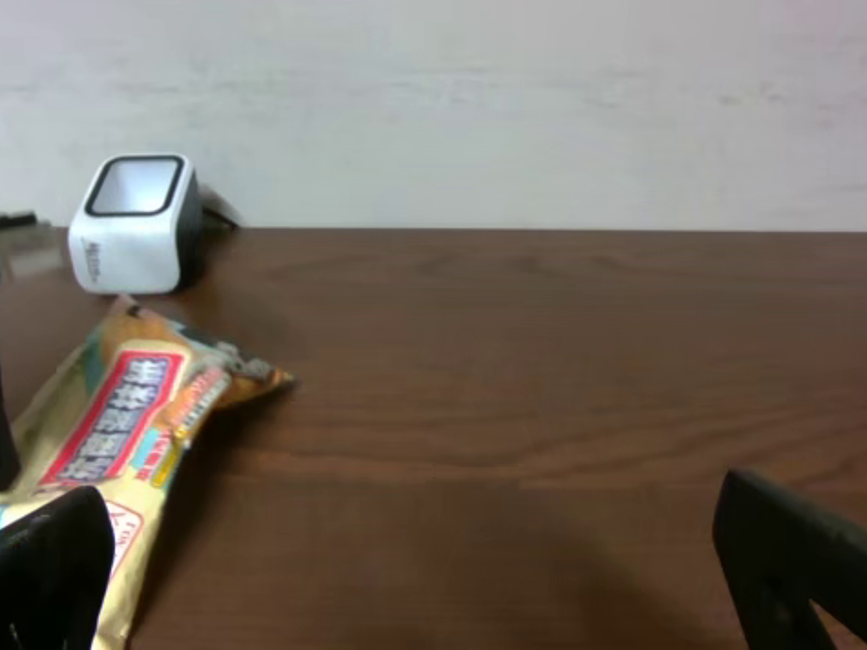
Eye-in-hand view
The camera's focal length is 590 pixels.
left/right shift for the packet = Left 15.0cm.
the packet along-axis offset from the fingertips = 17.7cm.
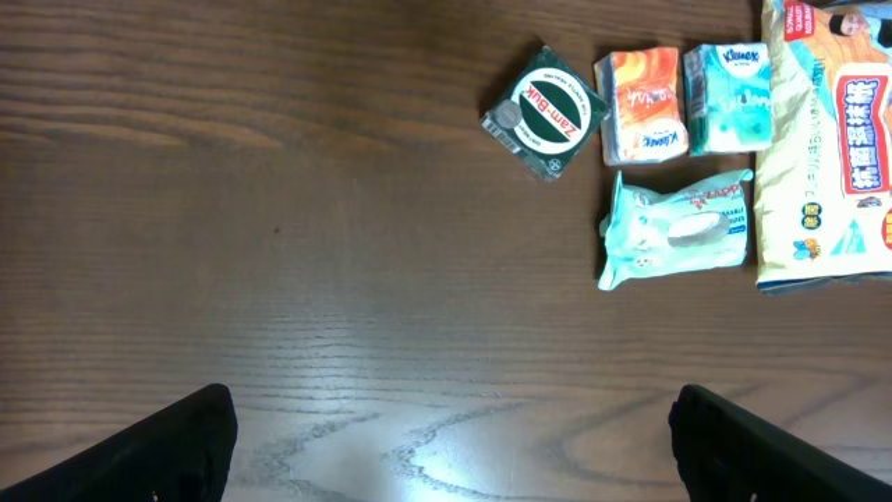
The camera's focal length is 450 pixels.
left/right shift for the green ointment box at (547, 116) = Right 6.4cm.
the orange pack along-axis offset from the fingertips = 24.8cm.
